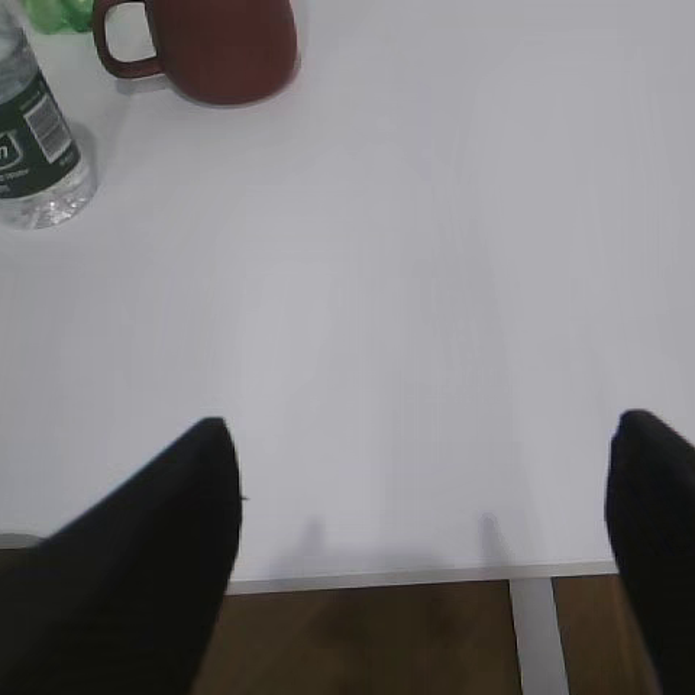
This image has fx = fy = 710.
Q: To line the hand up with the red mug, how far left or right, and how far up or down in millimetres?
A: 109 millimeters left / 44 millimeters up
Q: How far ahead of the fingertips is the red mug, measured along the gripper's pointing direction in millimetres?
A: 341 millimeters
